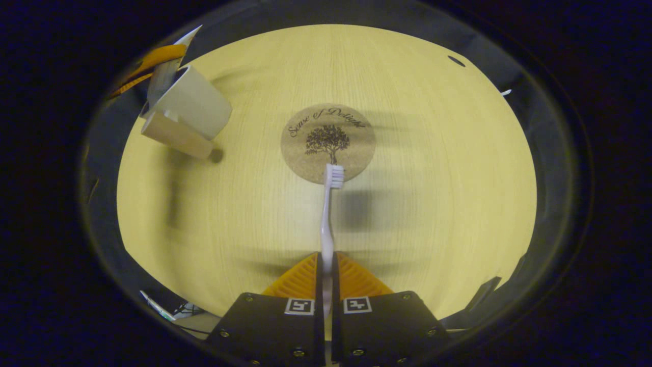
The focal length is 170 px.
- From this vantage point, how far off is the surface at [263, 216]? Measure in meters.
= 0.156
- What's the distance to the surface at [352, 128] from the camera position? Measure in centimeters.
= 16.2
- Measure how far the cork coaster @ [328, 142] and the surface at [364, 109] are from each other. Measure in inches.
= 2.6
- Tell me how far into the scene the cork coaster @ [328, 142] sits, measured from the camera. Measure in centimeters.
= 16.2
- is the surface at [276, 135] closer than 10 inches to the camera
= Yes.
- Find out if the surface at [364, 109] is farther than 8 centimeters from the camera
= Yes.
